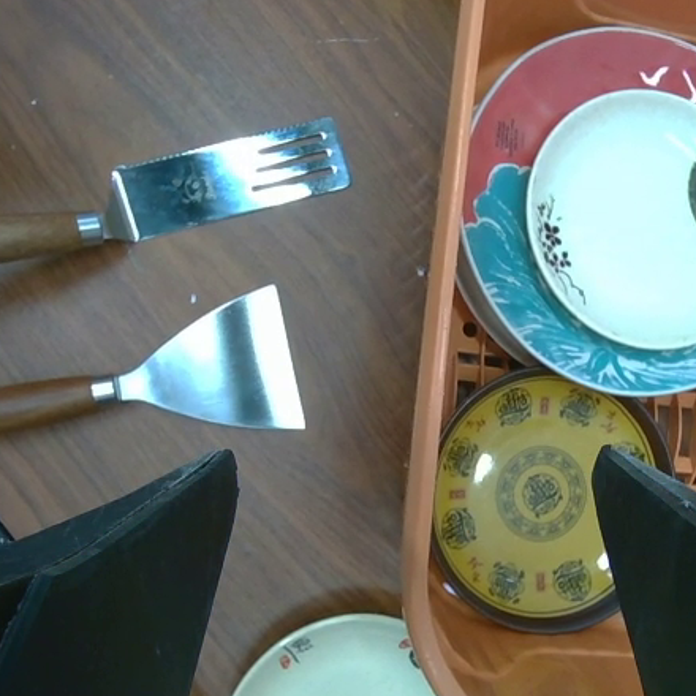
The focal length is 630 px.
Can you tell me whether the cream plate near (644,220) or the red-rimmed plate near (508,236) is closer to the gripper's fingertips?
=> red-rimmed plate
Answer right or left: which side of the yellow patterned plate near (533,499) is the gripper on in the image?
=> left
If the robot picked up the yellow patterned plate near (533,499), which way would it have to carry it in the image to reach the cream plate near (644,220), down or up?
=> up
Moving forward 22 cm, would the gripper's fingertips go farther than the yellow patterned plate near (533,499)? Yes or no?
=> Yes.
